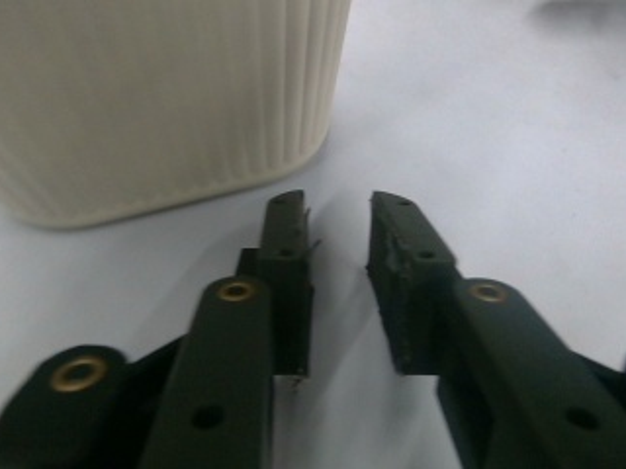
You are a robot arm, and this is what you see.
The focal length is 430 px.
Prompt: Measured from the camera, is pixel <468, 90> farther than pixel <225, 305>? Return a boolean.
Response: true

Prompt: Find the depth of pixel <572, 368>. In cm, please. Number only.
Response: 5.7

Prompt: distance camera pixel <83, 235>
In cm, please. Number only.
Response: 11.3

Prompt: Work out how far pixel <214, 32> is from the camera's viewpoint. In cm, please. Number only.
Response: 7.8

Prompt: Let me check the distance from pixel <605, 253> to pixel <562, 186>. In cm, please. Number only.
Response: 2.3

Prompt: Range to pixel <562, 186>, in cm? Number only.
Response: 13.2

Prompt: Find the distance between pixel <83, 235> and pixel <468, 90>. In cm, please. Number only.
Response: 12.9

